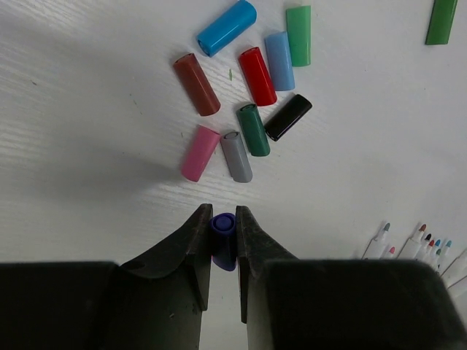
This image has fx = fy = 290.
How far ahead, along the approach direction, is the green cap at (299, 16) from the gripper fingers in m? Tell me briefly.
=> Looks like 0.08 m.
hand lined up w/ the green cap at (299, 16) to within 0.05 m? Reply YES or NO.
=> NO
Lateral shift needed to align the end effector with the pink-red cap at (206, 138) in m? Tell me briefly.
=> Maybe 0.01 m left.
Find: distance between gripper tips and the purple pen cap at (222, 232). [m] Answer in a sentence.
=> Distance is 0.03 m.
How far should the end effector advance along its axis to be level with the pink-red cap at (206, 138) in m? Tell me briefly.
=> About 0.03 m.
